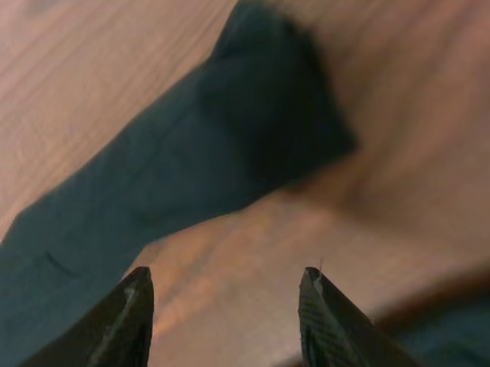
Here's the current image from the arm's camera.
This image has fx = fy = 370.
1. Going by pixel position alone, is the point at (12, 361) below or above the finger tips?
below
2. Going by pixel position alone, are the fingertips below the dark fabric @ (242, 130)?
yes
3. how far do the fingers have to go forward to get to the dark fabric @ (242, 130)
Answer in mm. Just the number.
107
